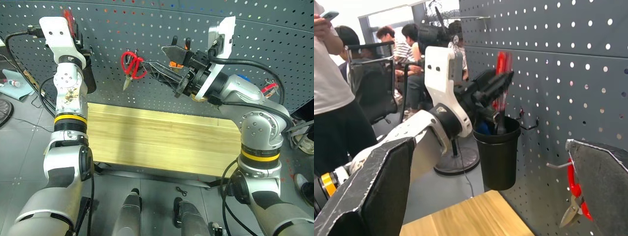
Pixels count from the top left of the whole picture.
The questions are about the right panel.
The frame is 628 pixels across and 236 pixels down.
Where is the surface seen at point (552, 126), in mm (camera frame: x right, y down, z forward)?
(125, 12, 358)

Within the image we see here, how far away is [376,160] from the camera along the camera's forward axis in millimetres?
74

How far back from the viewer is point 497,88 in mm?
357

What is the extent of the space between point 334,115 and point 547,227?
996mm

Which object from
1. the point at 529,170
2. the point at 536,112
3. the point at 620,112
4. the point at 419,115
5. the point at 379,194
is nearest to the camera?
the point at 379,194

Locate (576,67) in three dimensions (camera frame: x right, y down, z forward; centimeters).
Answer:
(13.1, -6.3, 28.8)

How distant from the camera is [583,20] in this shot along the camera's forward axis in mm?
261

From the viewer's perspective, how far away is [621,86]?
23.8cm

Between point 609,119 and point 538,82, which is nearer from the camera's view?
point 609,119

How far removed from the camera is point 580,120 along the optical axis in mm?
302

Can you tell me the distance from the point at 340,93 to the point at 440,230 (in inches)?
32.35

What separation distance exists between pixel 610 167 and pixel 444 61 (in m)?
0.236

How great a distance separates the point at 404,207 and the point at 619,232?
0.071m

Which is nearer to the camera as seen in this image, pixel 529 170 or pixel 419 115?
pixel 419 115

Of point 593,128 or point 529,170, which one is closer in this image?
point 593,128

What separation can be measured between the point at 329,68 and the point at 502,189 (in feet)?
3.200

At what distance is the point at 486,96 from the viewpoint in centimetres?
34.0

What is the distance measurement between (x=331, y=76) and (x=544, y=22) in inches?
39.78

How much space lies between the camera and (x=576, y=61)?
28.5 centimetres

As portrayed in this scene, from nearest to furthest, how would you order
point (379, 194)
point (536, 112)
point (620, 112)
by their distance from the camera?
point (379, 194)
point (620, 112)
point (536, 112)

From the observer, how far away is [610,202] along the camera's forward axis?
0.075 meters

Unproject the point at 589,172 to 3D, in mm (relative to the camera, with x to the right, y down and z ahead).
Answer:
(46, 21, 89)

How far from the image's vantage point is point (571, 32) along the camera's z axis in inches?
11.09
